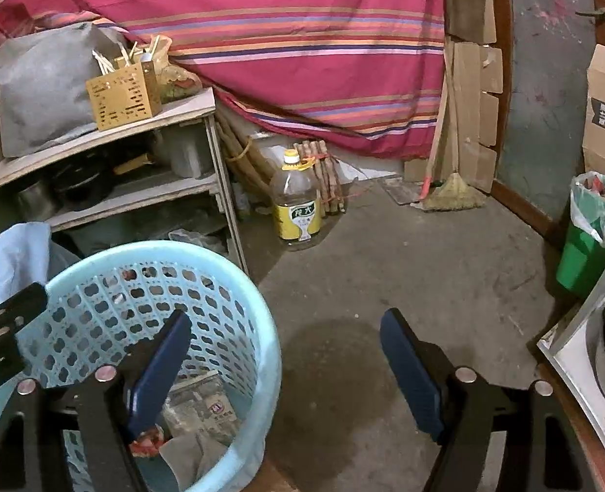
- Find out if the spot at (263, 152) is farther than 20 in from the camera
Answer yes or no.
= Yes
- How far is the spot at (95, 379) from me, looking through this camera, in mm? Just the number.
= 66
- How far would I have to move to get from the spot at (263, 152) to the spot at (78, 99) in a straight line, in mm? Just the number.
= 707
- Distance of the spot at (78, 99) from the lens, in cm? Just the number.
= 51.5
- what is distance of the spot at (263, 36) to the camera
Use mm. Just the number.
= 785
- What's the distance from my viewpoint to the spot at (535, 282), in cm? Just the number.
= 83.0
